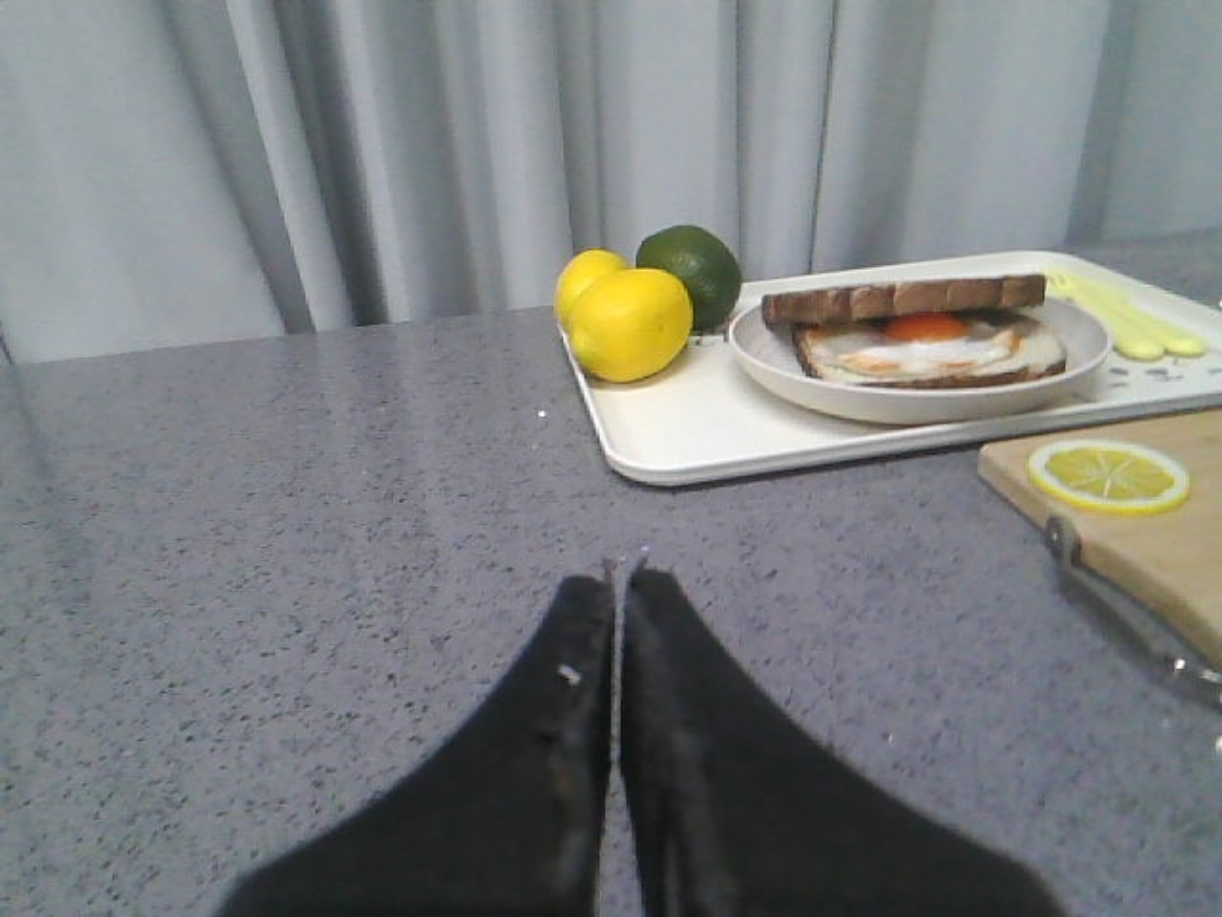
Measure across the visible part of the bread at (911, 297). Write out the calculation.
Physical size: about 15.4 cm
Edge pixels: (762, 310), (1045, 287)
Apparent size = sqrt((1045 - 762)^2 + (310 - 287)^2) = 284 px
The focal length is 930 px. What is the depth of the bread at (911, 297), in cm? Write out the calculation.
Depth = focal length * physical size / apparent size = 930 * 15.4 / 284 = 50.4 cm
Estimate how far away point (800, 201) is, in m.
0.721
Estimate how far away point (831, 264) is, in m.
0.757
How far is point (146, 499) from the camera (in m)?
0.472
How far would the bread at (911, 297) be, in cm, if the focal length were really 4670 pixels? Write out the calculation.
Depth = focal length * physical size / apparent size = 4670 * 15.4 / 284 = 253.2 cm
